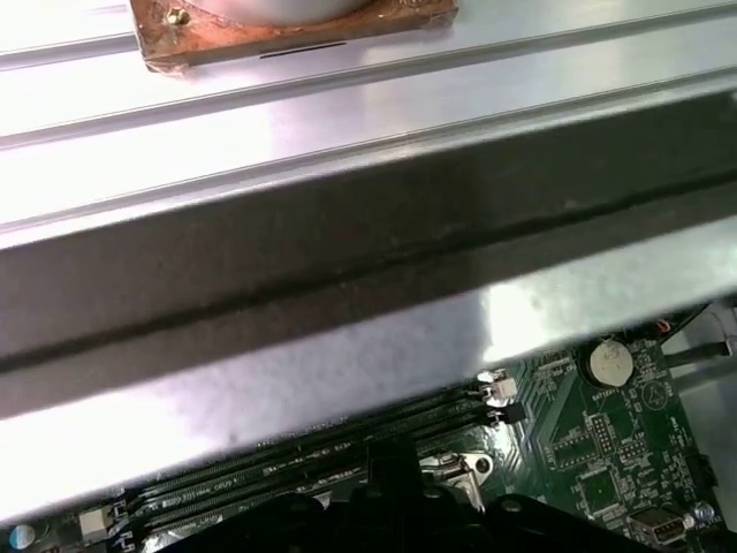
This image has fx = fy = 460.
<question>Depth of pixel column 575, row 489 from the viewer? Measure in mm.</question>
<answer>186mm</answer>
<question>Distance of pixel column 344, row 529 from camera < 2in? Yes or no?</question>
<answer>No</answer>
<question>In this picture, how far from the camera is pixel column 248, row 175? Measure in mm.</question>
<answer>212mm</answer>
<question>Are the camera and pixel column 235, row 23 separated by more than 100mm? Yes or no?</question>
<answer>Yes</answer>
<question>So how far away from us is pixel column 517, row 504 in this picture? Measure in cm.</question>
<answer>10.5cm</answer>
